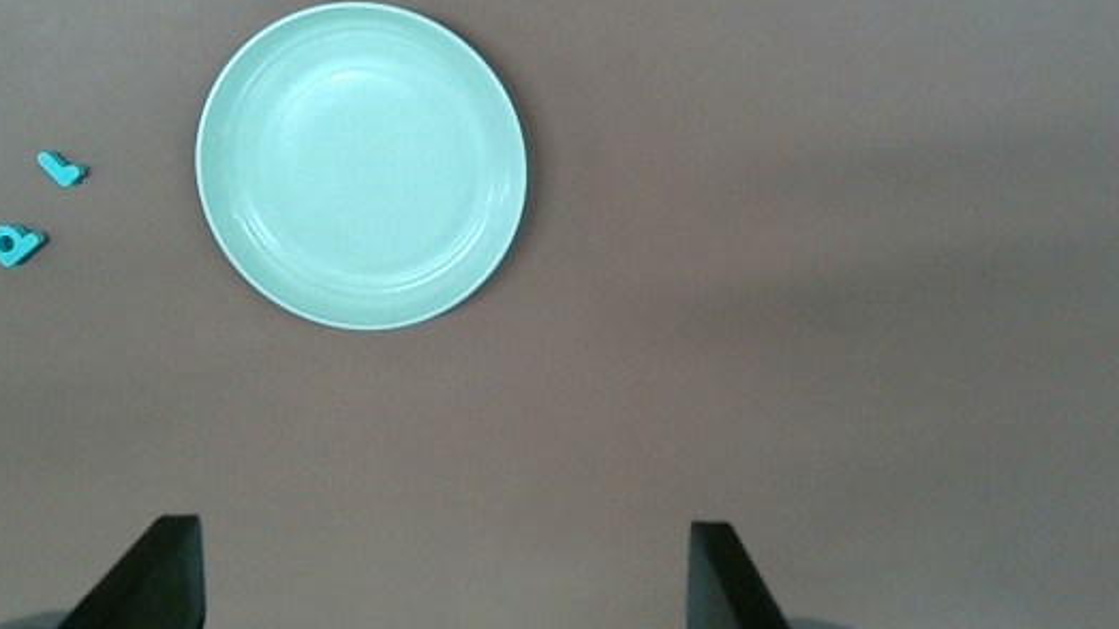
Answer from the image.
Could you tell me whether the round pale mint-green plate at (362, 155) would fit into a gap 6 in wide?
[A] No [B] Yes
A
